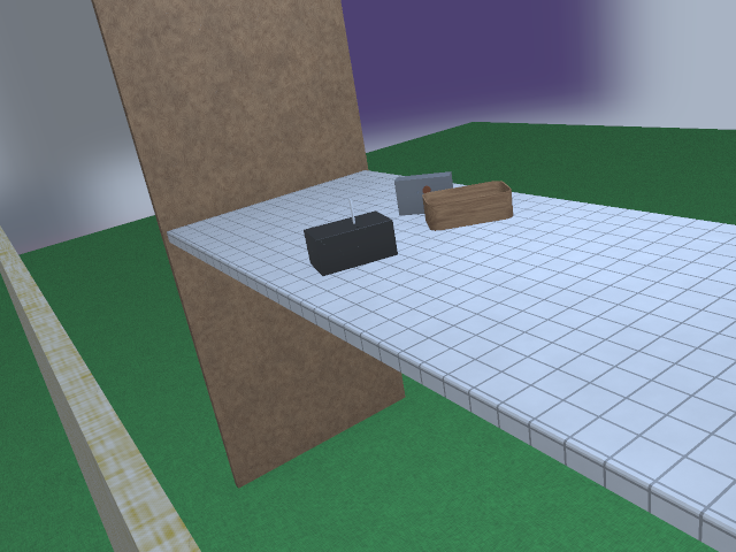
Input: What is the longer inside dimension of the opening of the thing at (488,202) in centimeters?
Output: 16.3
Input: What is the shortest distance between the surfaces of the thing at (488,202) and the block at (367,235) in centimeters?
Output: 10.6
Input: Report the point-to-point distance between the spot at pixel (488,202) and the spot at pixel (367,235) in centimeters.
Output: 26.4
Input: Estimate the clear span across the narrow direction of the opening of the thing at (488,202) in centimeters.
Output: 9.3
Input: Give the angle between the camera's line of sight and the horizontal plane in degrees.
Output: 21
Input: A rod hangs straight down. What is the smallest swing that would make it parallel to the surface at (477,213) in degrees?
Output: 0
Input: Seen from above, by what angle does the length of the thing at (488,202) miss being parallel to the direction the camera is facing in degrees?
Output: 89
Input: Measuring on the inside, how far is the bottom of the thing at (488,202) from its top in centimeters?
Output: 5.2
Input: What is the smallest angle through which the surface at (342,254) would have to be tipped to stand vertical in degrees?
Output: 0
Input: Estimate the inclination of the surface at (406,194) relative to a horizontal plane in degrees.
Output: 90
